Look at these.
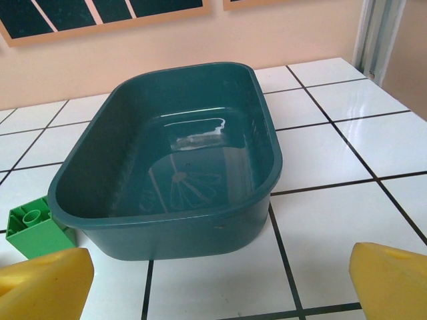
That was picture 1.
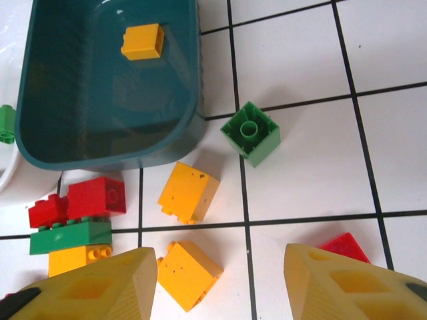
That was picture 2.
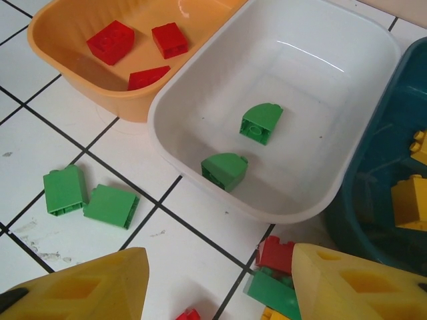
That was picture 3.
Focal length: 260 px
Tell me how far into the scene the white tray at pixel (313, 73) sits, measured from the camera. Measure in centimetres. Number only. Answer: 31.6
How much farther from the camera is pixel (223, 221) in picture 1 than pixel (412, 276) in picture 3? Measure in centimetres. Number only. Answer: 9.6
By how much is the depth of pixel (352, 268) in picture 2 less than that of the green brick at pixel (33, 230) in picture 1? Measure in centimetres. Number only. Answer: 11.9
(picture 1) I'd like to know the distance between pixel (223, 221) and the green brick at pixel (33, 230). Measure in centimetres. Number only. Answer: 13.9
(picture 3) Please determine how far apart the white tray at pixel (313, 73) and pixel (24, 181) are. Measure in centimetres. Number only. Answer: 33.9
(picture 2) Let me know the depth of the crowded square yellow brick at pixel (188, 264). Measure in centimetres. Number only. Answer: 19.2
